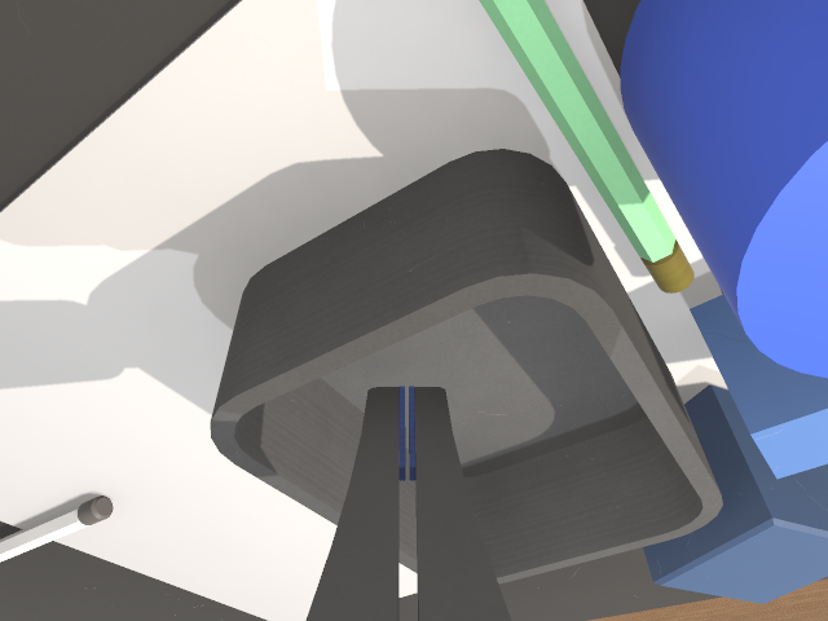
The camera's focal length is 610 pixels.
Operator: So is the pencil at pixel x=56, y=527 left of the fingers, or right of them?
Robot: left
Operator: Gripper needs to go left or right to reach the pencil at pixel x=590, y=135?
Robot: right
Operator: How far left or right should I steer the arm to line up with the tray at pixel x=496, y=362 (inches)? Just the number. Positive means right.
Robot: 1.0
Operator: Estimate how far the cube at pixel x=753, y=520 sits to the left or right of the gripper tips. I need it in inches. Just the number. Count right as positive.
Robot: 3.4
